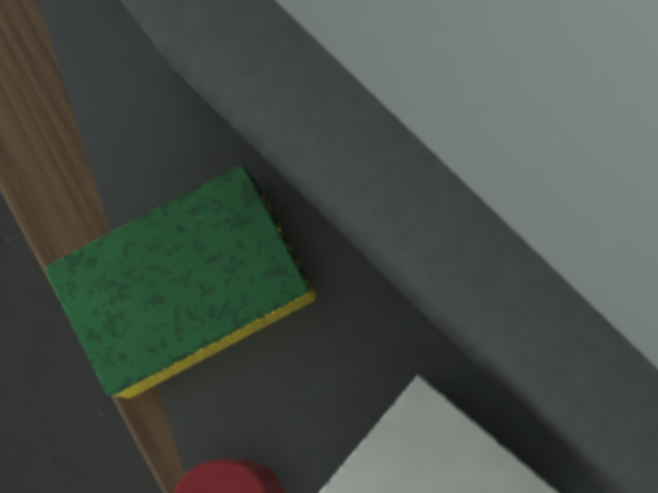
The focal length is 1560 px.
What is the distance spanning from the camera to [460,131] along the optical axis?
235 millimetres

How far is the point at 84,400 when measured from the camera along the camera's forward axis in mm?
1338

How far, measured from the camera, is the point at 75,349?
1.345 metres

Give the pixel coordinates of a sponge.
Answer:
(180, 283)

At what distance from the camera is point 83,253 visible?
0.637m

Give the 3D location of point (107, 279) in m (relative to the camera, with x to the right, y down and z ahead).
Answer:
(-0.089, 0.013, 0.634)

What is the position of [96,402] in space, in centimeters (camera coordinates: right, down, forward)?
(-19.7, 13.3, 133.7)

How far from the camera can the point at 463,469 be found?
550 mm

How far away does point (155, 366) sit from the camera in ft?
2.060

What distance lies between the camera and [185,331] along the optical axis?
629 millimetres

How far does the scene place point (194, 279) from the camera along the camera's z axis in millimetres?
631
